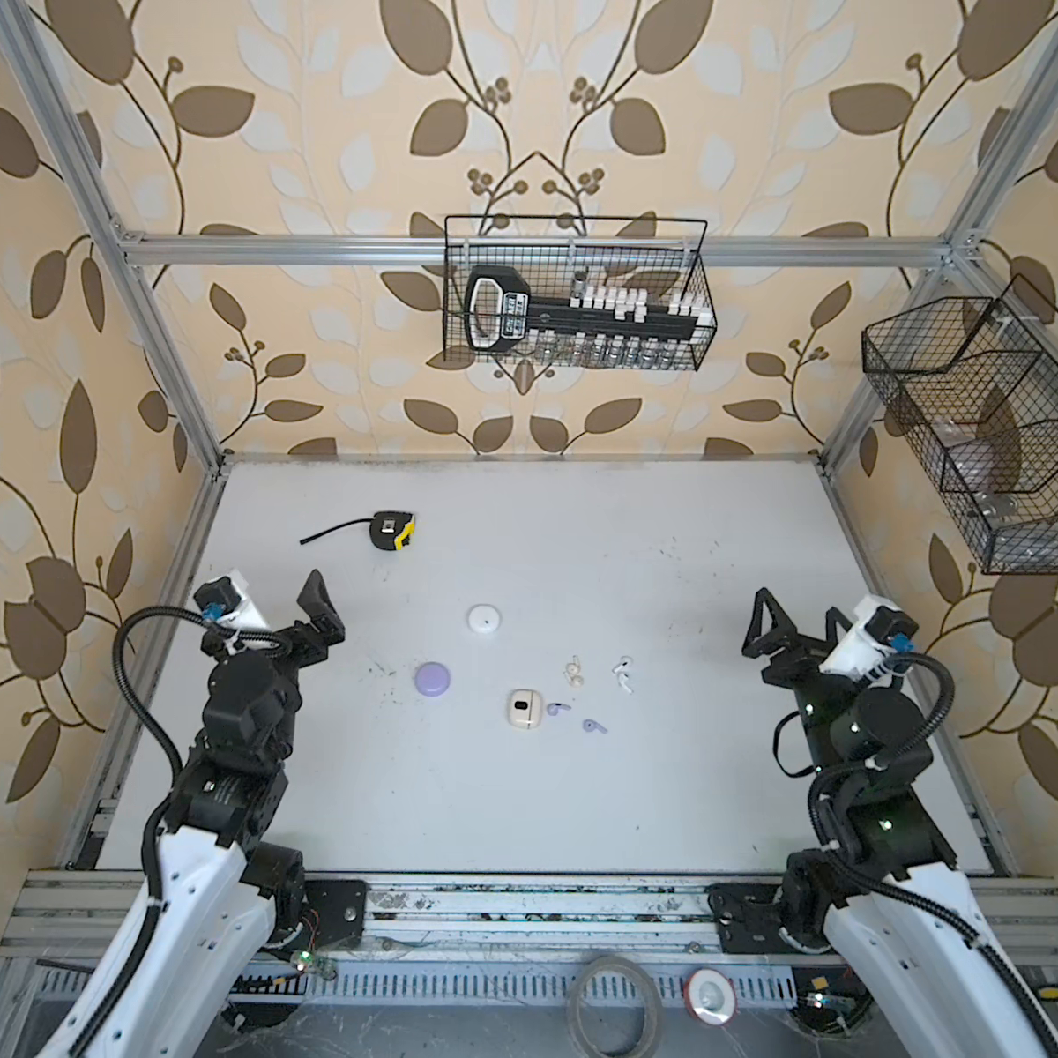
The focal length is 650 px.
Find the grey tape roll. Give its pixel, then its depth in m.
(584, 975), 0.727 m
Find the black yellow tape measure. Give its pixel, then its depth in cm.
(387, 530), 107.7 cm
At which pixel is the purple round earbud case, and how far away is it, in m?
(431, 679), 0.940 m
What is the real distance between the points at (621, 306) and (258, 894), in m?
0.777
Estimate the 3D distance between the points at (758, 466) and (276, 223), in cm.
93.0
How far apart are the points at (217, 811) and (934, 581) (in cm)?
103.2
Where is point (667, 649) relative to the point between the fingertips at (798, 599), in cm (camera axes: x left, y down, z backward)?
8.4, 10.2, -22.9
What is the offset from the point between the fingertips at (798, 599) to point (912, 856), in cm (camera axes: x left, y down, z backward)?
-0.3, 19.7, 19.3
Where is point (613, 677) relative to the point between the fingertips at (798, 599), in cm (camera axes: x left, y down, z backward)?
17.3, 13.6, -19.6
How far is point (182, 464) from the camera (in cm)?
118.4
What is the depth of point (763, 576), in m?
1.074
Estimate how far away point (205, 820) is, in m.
0.543
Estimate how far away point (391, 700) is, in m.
0.928
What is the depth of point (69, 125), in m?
0.814
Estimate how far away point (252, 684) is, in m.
0.557
